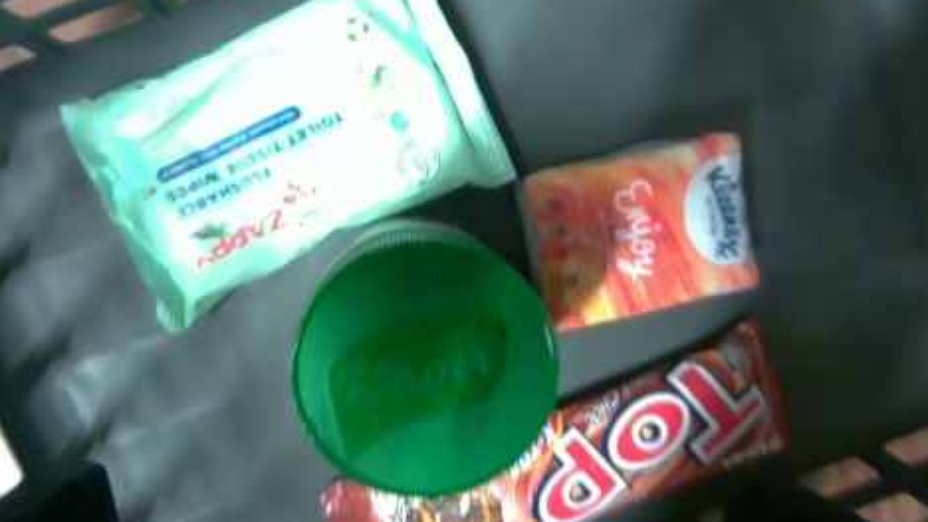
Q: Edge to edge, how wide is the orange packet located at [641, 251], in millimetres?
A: 71 mm
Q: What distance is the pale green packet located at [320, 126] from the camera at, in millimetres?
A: 204 mm
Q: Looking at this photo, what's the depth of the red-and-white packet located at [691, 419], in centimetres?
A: 23.0 cm
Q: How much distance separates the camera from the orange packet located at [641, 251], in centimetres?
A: 21.0 cm
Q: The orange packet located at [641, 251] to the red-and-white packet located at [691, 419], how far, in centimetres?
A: 6.8 cm
